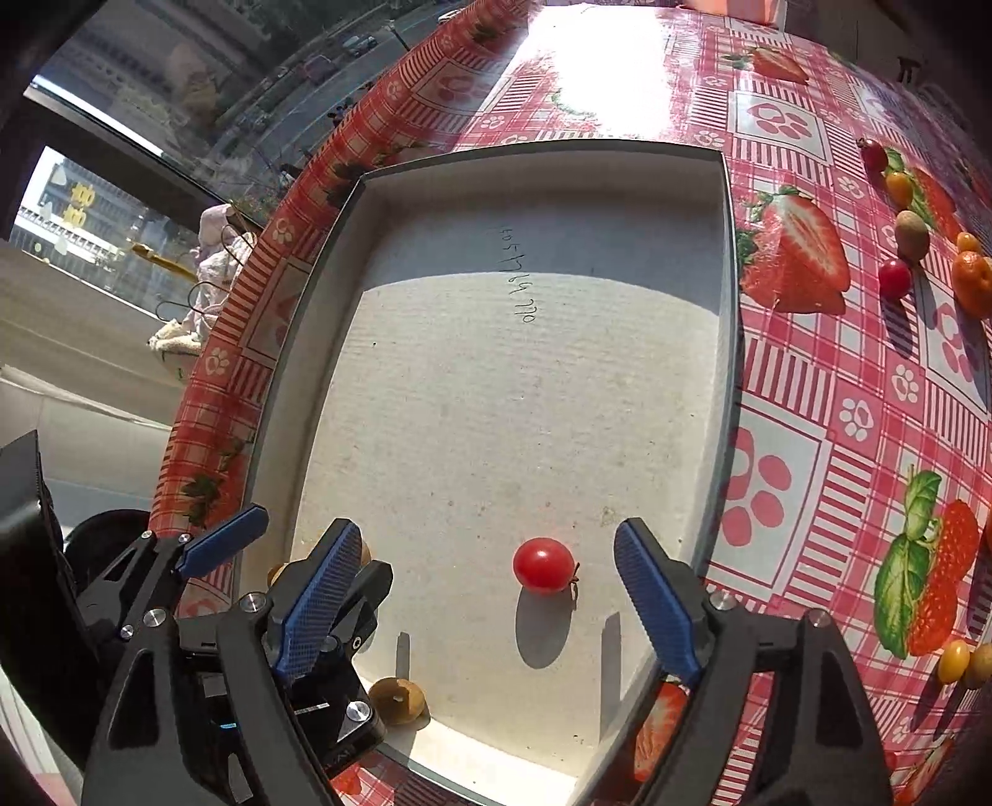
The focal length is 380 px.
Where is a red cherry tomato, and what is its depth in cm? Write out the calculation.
Position in the image: (544, 565)
Endpoints: (517, 579), (571, 552)
Apparent span = √((571 − 517)² + (579 − 552)²) = 60 px
Real span ≈ 2.2 cm
Distance = focal length × real span ÷ apparent span = 380 × 2.2 ÷ 60 = 13.9 cm
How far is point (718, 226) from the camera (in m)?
0.137
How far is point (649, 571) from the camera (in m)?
0.085
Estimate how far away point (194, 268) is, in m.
0.539
